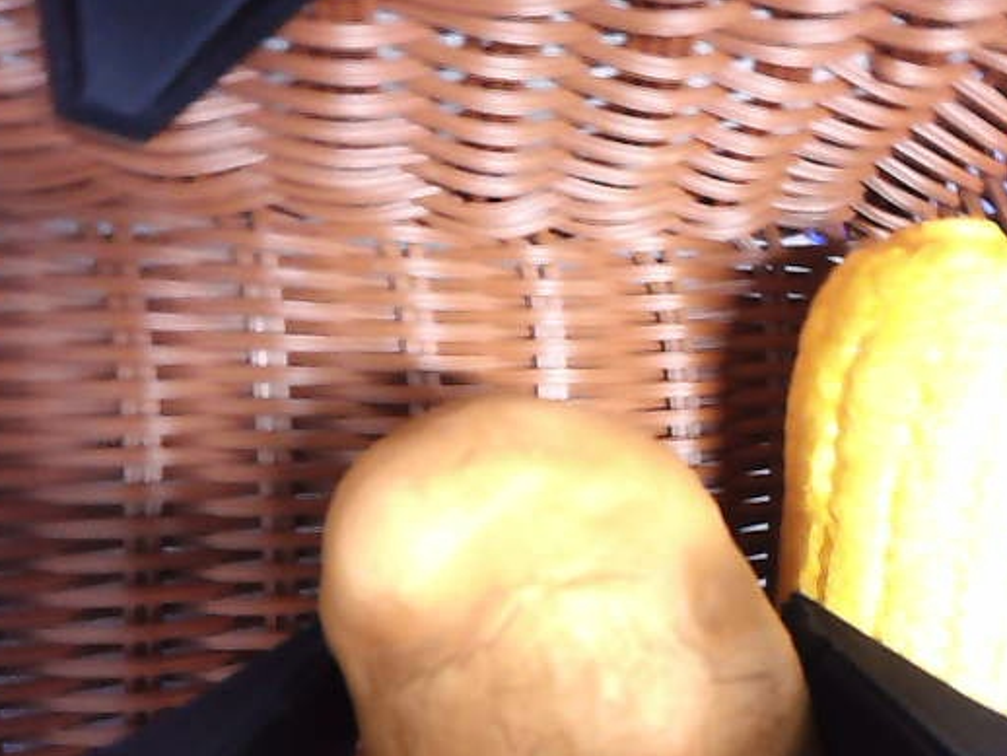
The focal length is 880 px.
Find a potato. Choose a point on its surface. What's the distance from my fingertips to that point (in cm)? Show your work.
Where the fingertips would meet: pixel (577, 624), depth ≈ 13.3 cm
Potato: pixel (564, 661), depth ≈ 9.4 cm
Ahead = object depth − fingertip depth = 9.4 − 13.3 = -3.9 cm
Right of the fingertips ≈ -0.1 cm
Down from the fingertips ≈ -0.4 cm
Straight-line distance = √(ahead² + right² + down²) = √((-3.9)² + (-0.1)² + (-0.4)²) = 3.9 cm
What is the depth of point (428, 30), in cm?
13.8
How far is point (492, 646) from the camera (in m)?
0.095
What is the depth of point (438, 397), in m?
0.172
